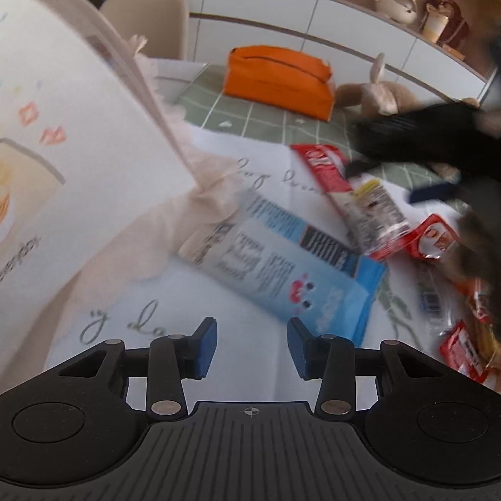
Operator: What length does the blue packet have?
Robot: close to 13.4 cm
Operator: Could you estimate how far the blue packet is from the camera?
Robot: Maybe 20.5 cm.
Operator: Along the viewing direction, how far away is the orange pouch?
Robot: Around 32.8 cm.
